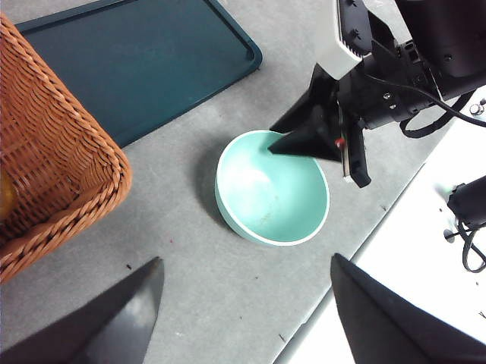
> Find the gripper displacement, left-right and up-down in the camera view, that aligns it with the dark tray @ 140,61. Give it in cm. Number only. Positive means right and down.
[-12.3, -6.3]
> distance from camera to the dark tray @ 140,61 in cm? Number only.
39.0
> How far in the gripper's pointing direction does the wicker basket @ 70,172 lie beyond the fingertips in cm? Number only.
18.1
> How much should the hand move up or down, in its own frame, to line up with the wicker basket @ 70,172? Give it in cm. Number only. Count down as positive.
2.7
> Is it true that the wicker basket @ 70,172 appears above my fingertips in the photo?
yes
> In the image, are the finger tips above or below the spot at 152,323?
above
